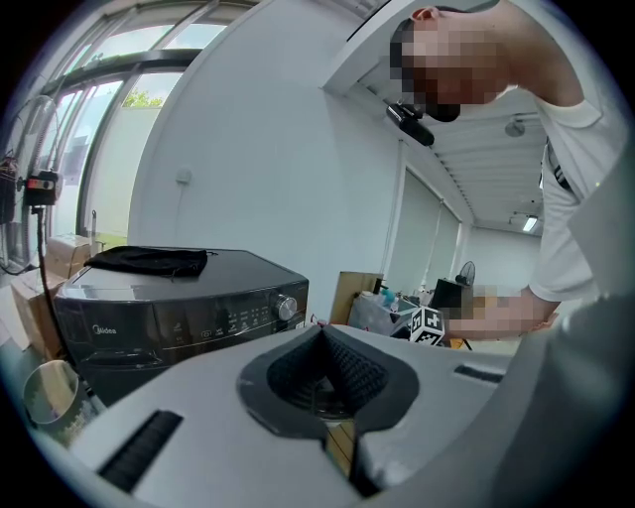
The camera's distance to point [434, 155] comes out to 175 cm.
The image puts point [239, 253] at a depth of 65 cm.
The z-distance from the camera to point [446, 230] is 299 cm.
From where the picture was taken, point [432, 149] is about 169 cm away.
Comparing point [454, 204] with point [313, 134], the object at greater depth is point [454, 204].
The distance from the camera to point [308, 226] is 118 cm.
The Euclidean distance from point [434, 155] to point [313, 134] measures 205 cm.
